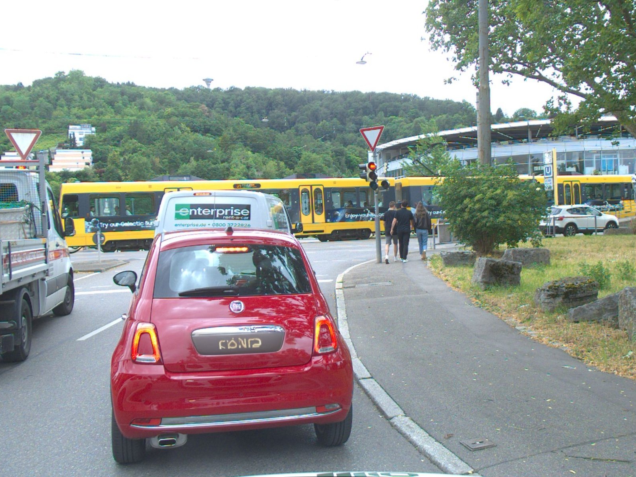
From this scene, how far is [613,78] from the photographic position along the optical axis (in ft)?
19.6

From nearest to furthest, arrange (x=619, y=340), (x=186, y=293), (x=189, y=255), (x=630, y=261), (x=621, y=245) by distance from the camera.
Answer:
(x=186, y=293) < (x=189, y=255) < (x=619, y=340) < (x=630, y=261) < (x=621, y=245)

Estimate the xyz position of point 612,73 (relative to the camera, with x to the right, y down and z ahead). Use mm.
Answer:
(2773, -1481, 5973)

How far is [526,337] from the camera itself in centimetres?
772

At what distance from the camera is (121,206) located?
3287cm

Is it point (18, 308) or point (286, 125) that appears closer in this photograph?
point (18, 308)

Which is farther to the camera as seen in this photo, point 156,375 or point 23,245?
point 23,245

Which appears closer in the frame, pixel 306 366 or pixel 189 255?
pixel 306 366

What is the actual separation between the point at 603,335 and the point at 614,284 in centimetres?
419

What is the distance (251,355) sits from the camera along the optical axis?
403 centimetres

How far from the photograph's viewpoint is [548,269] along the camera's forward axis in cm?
1370

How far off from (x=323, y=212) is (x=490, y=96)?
1653 centimetres

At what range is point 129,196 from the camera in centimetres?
3503

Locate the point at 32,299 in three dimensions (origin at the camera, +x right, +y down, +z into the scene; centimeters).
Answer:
(-394, 80, 897)

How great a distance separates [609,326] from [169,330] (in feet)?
19.2

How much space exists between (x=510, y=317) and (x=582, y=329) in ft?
4.70

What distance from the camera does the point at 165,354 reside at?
3957 millimetres

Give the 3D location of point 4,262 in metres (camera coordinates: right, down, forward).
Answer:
(-3.06, 0.22, 6.33)

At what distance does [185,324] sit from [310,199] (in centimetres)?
3429

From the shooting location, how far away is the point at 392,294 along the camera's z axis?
1184 centimetres

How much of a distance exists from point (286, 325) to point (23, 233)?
5285mm

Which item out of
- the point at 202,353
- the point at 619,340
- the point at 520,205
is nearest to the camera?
the point at 202,353

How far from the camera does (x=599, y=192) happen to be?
4301cm
